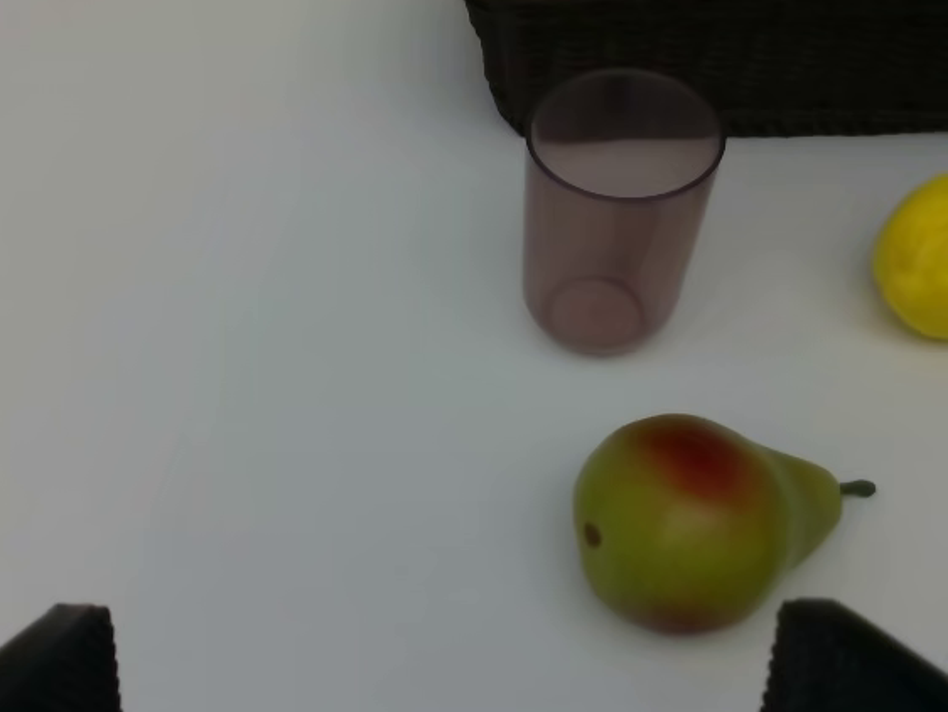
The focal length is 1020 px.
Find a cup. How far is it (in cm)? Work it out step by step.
Position in the image: (628, 144)
Endpoints: (562, 342), (646, 72)
Size in the image = sqrt((646 - 562)^2 + (342 - 72)^2) = 283 px
Actual size: about 10.9 cm
Distance from the camera = focal length * actual size / size in the image = 1020 * 10.9 / 283 = 39.3 cm
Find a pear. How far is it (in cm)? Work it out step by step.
Position in the image: (695, 515)
Endpoints: (577, 485), (792, 568)
Size in the image = sqrt((792 - 577)^2 + (568 - 485)^2) = 230 px
Actual size: about 7.2 cm
Distance from the camera = focal length * actual size / size in the image = 1020 * 7.2 / 230 = 31.9 cm
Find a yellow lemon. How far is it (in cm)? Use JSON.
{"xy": [911, 245], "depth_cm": 39.9}
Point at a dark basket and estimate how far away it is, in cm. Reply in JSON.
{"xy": [797, 54], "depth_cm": 45.0}
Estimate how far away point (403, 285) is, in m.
0.45
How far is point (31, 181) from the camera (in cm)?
48.8
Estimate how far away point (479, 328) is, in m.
0.44
